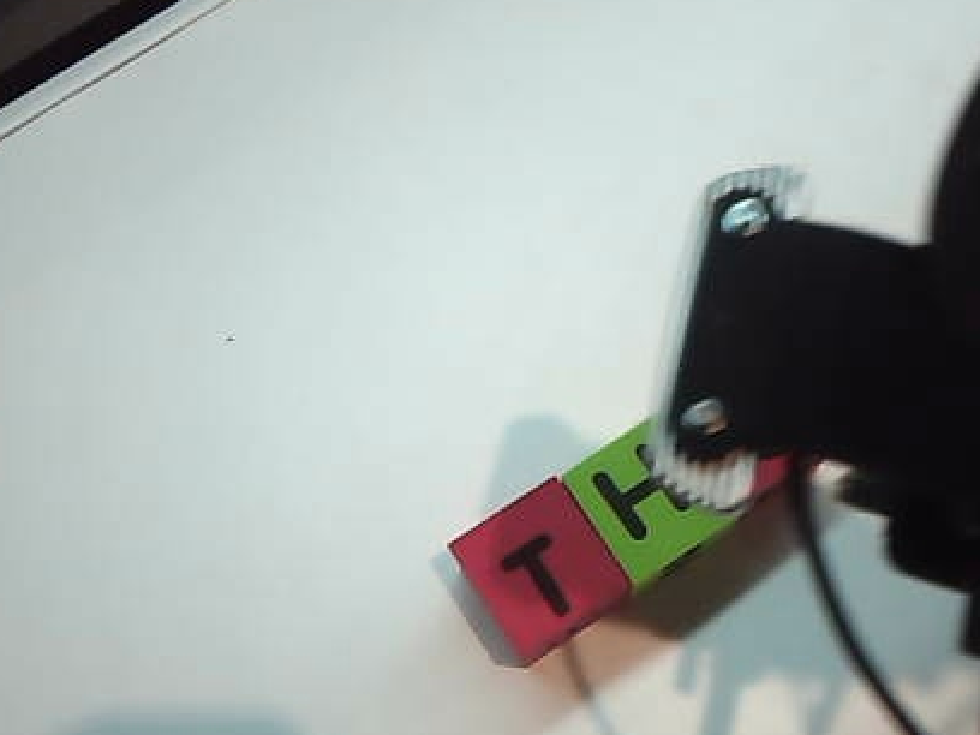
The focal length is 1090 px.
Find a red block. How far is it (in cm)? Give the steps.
Pixel: (534, 560)
Edges: (501, 509), (581, 629)
Apparent span = √((581 − 501)² + (629 − 509)²) = 144 px
Physical span ≈ 5.4 cm
Distance from the camera = focal length × physical span ÷ apparent span = 1090 × 5.4 ÷ 144 = 40.9 cm
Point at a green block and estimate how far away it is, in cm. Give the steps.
Pixel: (647, 529)
Edges: (610, 444), (687, 554)
Apparent span = √((687 − 610)² + (554 − 444)²) = 134 px
Physical span ≈ 5.2 cm
Distance from the camera = focal length × physical span ÷ apparent span = 1090 × 5.2 ÷ 134 = 42.3 cm
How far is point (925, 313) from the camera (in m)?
0.222
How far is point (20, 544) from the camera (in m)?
0.468
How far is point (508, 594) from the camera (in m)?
0.407
